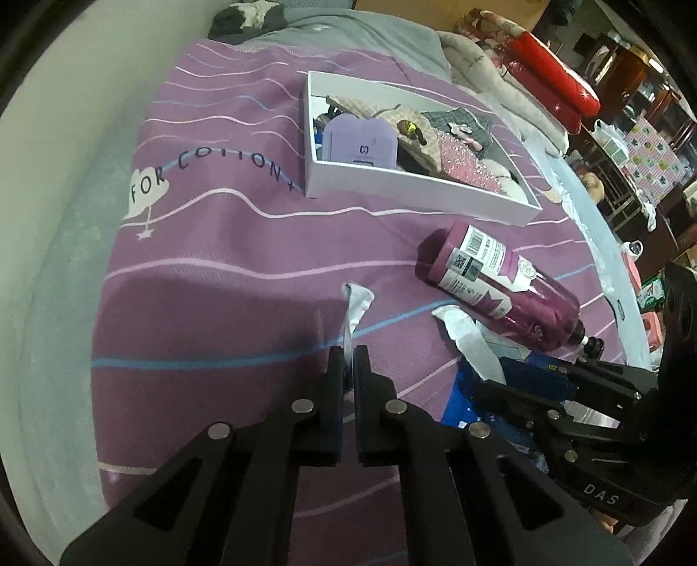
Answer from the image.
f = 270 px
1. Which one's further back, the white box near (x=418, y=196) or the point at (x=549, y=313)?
The white box near (x=418, y=196).
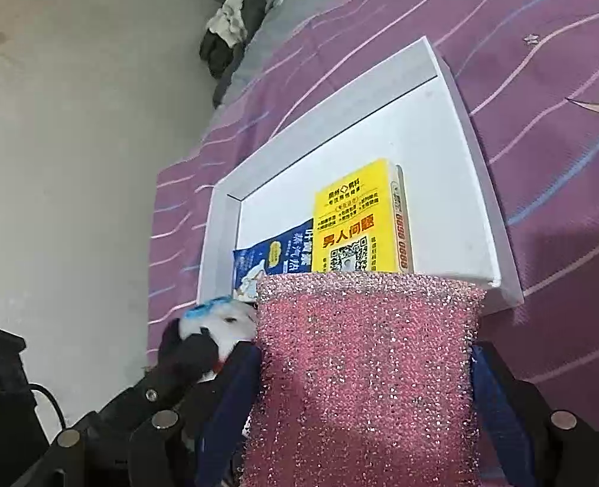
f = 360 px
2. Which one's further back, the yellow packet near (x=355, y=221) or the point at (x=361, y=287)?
The yellow packet near (x=355, y=221).
